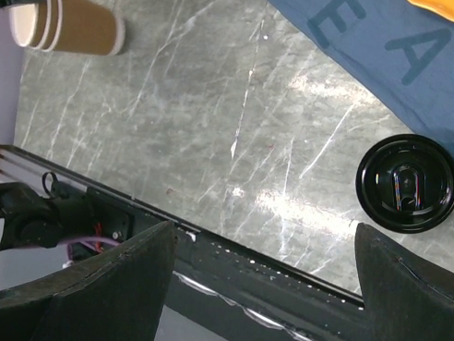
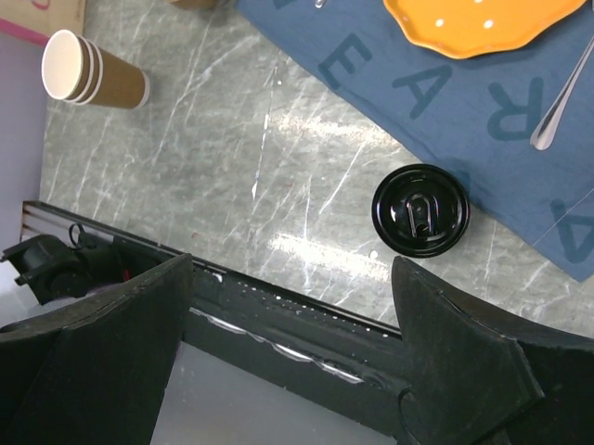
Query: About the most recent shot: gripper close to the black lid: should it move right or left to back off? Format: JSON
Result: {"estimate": "left"}
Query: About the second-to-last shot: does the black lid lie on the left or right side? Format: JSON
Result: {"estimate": "right"}
